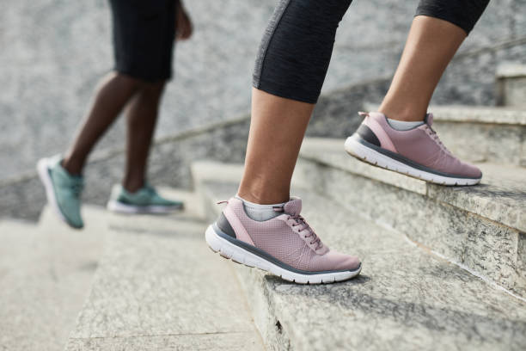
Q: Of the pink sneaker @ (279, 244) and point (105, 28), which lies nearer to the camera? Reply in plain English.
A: The pink sneaker @ (279, 244).
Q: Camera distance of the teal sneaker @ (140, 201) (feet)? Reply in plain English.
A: The camera is 6.6 ft from the teal sneaker @ (140, 201).
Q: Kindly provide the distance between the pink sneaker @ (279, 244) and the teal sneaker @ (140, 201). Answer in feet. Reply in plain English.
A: It's about 3.3 ft.
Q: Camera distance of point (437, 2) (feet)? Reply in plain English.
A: Looks like 3.9 ft.
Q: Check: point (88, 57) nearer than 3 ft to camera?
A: Nope
